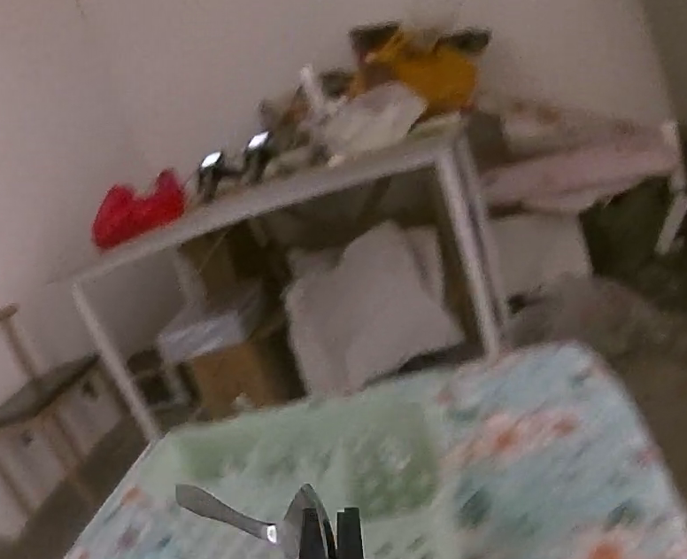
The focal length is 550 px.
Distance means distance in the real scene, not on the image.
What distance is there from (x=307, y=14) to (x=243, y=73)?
0.398 meters

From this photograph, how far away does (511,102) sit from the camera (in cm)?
210.3

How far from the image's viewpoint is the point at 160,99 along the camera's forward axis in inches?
99.64

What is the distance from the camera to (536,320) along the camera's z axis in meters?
1.499

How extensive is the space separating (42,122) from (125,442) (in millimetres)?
1488

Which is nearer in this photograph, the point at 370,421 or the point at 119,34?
the point at 370,421

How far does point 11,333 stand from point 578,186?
212.7 centimetres

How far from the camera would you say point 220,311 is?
65.18 inches

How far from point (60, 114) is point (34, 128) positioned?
182 mm

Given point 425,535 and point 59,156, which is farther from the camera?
point 59,156

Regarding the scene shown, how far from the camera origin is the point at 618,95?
2.024 m

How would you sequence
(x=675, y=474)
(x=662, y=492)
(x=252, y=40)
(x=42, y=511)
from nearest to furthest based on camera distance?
(x=662, y=492), (x=675, y=474), (x=42, y=511), (x=252, y=40)

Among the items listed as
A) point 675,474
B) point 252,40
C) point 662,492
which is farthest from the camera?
point 252,40

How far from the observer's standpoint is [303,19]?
87.94 inches

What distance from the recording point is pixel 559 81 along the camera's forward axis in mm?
2073

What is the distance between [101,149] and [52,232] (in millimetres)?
576

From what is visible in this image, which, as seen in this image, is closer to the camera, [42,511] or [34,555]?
[34,555]

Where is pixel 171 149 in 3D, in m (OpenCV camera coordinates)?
(-0.844, -0.678, 2.594)

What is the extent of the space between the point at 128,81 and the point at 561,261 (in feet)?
7.258

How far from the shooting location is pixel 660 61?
6.154 ft

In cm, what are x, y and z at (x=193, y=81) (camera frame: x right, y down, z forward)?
(-70.4, -97.9, 245.3)

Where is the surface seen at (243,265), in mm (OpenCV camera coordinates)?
(-403, -64, 2210)

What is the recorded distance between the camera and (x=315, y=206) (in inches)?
90.16
